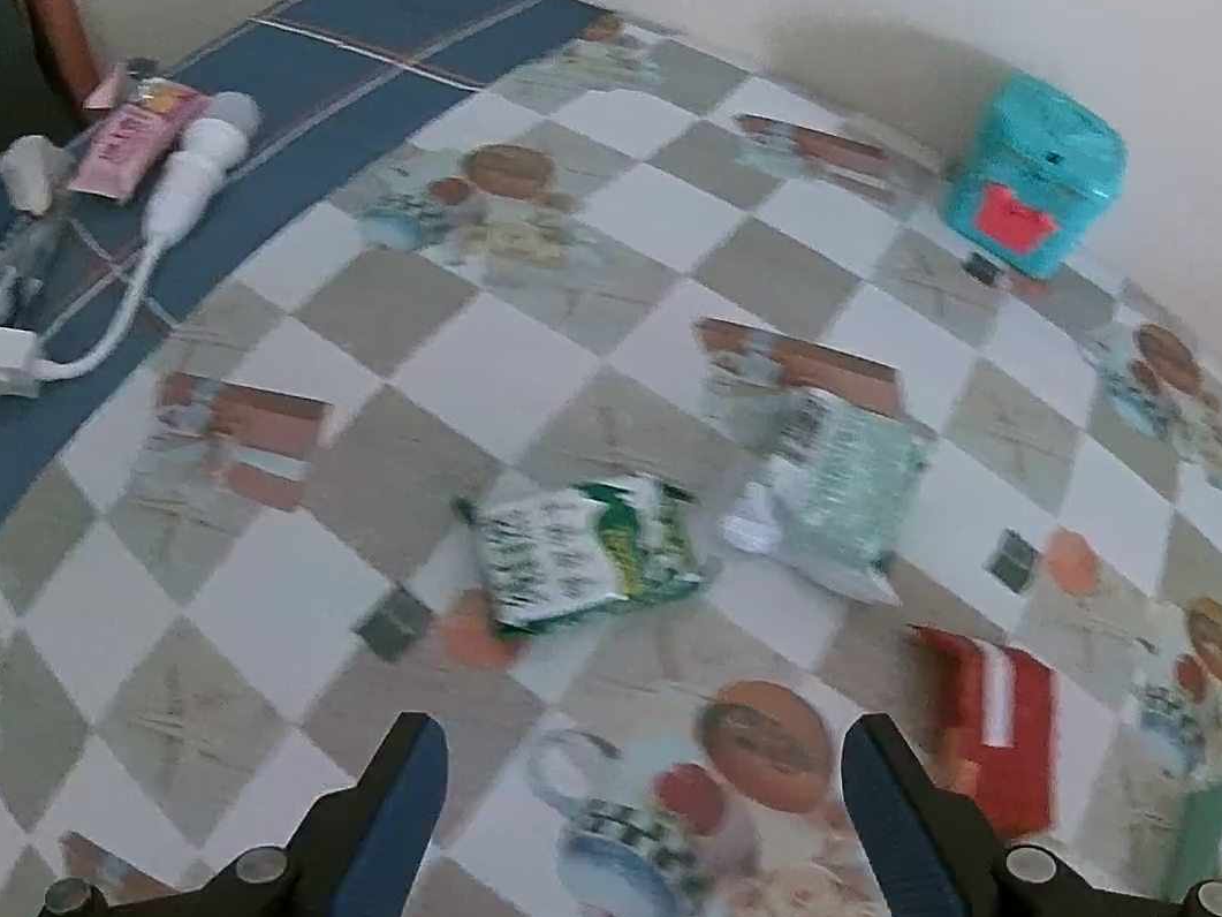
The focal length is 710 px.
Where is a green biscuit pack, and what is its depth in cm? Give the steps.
Position in the image: (586, 551)
Edge pixels: (478, 571), (687, 526)
Span in the image = √((687 - 478)² + (571 - 526)²) = 214 px
True span ≈ 7.0 cm
Distance from the camera = focal length × true span / span in the image = 710 × 7.0 / 214 = 23.2 cm
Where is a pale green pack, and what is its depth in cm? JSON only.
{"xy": [833, 487], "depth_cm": 24.2}
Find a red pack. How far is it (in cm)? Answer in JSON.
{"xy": [1001, 736], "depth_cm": 21.4}
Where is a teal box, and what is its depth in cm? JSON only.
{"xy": [1035, 189], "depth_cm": 28.5}
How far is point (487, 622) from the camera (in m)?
0.240
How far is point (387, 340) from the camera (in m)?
0.281
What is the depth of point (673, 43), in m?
0.386
